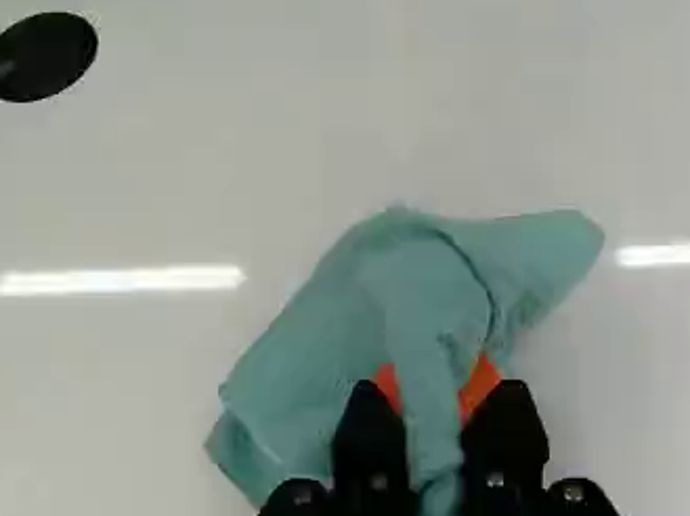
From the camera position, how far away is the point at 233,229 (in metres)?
0.349

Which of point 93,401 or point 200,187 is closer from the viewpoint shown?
point 93,401

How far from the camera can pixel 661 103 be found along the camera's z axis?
0.326m

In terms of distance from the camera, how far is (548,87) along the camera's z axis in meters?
0.349

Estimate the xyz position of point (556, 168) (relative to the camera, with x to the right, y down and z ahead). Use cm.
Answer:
(14.1, -6.0, 32.2)

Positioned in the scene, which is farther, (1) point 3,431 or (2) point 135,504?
(1) point 3,431

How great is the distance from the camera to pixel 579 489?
0.369 ft

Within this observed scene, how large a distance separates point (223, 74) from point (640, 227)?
320mm

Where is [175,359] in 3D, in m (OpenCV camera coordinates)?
(-0.099, 0.061, 0.318)

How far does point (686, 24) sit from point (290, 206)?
1.075 feet

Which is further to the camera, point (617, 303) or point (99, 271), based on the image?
point (99, 271)

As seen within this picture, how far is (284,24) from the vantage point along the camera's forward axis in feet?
1.368

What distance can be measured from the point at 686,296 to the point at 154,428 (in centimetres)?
32.1

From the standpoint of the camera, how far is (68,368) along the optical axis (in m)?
0.328

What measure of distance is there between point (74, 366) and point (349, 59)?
0.276m

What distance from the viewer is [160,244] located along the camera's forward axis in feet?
1.162

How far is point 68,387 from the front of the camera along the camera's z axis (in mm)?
323

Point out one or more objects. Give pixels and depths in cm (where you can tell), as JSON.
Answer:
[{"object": "towel", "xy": [389, 309]}, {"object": "black disc", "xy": [40, 57], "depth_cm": 44.1}]
